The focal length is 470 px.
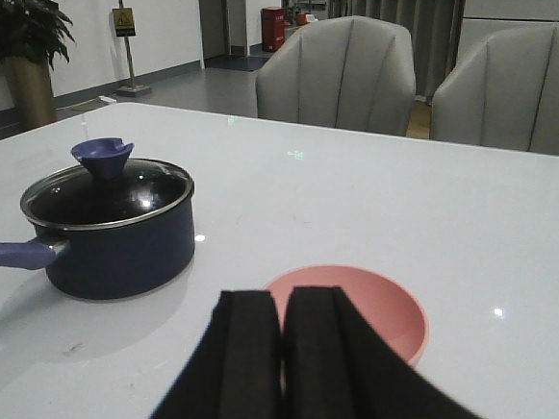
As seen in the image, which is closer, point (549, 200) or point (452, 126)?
point (549, 200)

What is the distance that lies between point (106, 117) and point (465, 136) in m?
0.884

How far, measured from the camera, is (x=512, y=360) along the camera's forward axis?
406mm

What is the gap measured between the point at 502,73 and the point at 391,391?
1304 millimetres

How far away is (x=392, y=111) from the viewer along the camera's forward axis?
128.9 centimetres

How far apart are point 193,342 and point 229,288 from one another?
0.082 metres

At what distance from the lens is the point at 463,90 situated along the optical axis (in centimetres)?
119.5

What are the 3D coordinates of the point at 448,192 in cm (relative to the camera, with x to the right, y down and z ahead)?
(24.7, -2.5, 70.0)

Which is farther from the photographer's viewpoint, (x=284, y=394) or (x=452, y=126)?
(x=452, y=126)

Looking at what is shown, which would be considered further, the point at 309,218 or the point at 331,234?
the point at 309,218

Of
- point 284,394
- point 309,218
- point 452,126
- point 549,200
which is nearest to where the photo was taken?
point 284,394

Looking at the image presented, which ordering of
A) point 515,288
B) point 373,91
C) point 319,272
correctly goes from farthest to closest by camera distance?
1. point 373,91
2. point 515,288
3. point 319,272

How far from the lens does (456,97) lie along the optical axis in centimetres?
119.2

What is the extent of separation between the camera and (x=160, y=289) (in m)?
0.493

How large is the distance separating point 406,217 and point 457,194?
0.374 ft

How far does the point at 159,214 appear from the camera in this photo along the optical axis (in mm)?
451

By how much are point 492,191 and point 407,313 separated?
39.9 cm

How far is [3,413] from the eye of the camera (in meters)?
0.358

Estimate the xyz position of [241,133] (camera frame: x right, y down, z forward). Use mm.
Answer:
(-77, -157, 966)

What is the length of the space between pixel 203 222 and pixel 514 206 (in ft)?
1.390

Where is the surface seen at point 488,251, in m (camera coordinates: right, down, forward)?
(0.241, 0.048, 0.558)

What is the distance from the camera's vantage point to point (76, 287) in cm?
47.0

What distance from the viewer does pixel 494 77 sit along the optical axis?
1.208 m
